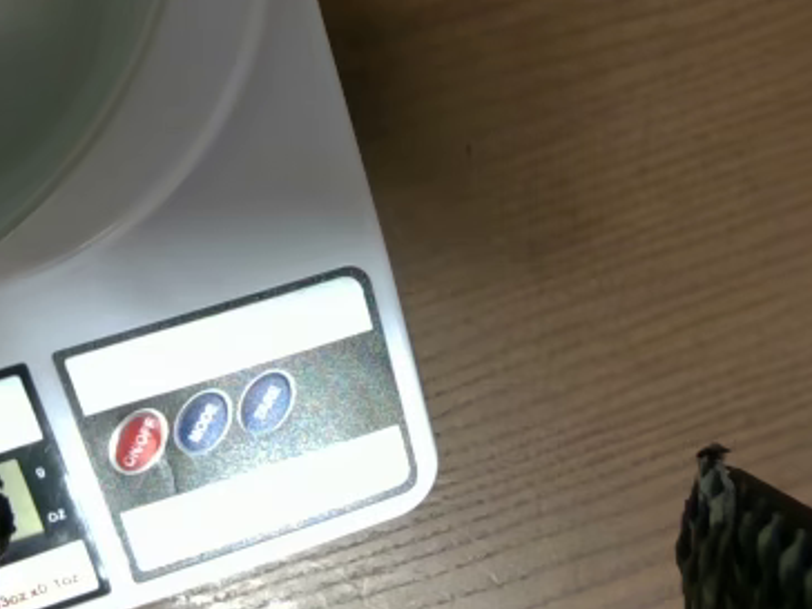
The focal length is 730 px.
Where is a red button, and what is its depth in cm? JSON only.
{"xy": [143, 431], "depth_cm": 15.5}
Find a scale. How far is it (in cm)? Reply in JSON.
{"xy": [157, 353], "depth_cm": 15.3}
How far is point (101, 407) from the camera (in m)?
0.153
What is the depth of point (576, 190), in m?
0.188
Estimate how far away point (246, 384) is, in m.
0.158
